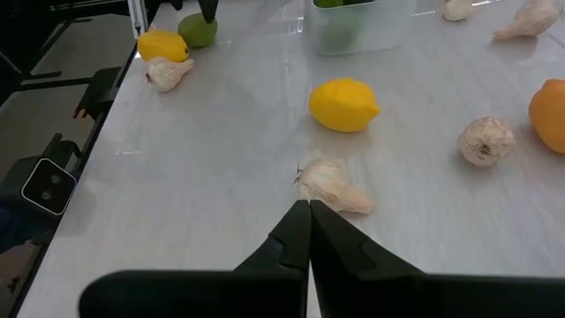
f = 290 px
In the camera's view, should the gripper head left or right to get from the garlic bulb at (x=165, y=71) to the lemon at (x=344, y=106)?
right
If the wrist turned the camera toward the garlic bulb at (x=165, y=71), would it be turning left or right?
left
